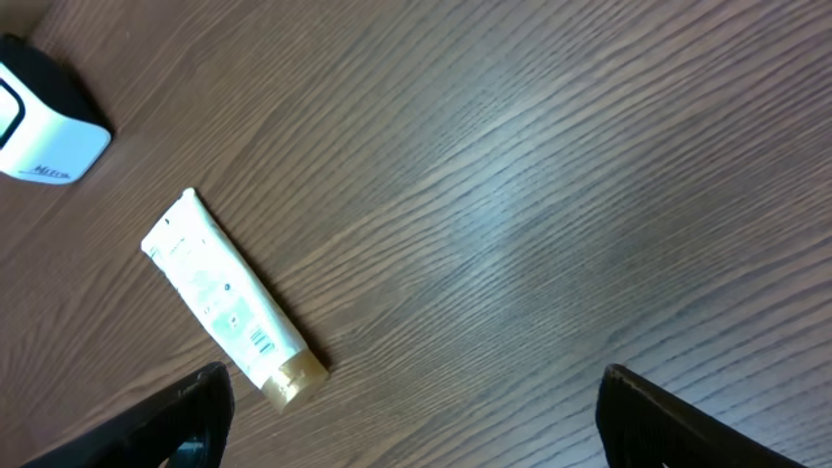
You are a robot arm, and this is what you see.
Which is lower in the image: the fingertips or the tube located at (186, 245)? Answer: the fingertips
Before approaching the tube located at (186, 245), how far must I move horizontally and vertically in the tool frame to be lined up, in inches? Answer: left by 7.9 inches; down by 3.7 inches
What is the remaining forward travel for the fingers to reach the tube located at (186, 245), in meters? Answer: 0.259 meters
